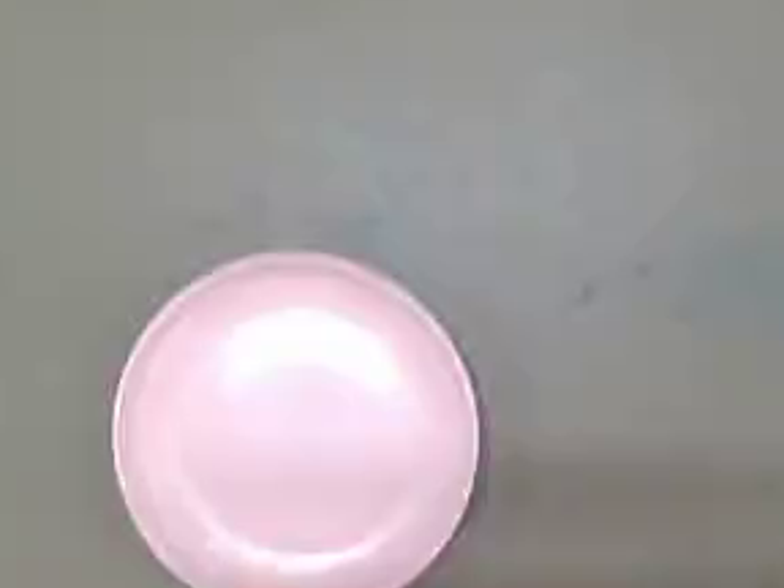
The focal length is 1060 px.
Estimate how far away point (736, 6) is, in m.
0.564
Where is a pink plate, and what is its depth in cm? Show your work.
Position in the image: (295, 426)
Endpoints: (115, 436), (477, 436)
Apparent span = 477 - 115 = 362 px
Real span ~ 19.9 cm
Distance from the camera = focal length * real span / apparent span = 1060 * 19.9 / 362 = 58.3 cm
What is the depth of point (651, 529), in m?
0.589
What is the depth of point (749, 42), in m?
0.565
